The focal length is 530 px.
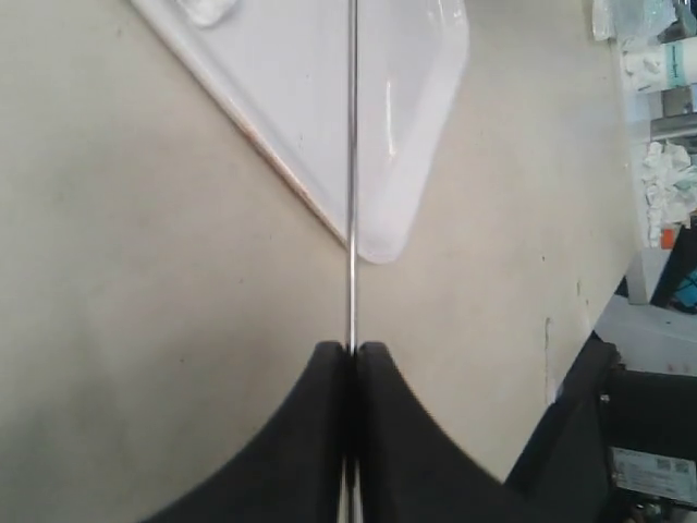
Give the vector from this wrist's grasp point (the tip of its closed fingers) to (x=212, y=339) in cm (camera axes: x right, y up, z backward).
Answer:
(-4.6, -0.2, -5.7)

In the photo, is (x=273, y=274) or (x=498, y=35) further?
(x=498, y=35)

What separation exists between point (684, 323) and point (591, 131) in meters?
1.10

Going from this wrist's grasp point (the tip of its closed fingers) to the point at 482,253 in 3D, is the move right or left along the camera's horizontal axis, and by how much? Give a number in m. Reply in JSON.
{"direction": "right", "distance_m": 0.088}

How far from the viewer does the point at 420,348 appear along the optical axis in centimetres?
28.0

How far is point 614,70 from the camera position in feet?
2.45

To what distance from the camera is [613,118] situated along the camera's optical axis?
716 mm

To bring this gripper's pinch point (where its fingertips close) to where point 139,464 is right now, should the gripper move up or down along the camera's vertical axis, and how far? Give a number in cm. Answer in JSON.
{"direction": "down", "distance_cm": 3.3}

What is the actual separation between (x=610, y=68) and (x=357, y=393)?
2.488 ft

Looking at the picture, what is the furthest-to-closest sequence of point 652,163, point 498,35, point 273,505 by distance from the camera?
point 652,163 > point 498,35 > point 273,505

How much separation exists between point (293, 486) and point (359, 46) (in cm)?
22.4

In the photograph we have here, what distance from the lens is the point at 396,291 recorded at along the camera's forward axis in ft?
0.88

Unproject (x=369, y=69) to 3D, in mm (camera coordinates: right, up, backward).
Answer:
(11, 81, -259)

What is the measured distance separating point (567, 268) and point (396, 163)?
29.7 cm

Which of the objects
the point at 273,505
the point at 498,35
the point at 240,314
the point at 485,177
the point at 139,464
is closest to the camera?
the point at 273,505

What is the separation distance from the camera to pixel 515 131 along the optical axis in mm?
420

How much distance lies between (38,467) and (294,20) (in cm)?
17.5

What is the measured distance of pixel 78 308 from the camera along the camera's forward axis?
0.14m

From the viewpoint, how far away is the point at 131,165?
0.520ft

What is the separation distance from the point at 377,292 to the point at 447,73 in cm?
14.6

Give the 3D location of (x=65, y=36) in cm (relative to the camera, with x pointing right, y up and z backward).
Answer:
(-7.6, 5.4, -14.6)

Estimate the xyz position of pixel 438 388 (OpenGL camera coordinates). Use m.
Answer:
(0.049, -0.082, -0.291)

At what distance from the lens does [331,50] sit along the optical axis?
235 mm

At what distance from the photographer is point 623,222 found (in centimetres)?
71.0

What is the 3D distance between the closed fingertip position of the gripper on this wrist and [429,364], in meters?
0.17

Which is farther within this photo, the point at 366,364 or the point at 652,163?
the point at 652,163

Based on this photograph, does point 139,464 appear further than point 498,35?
No
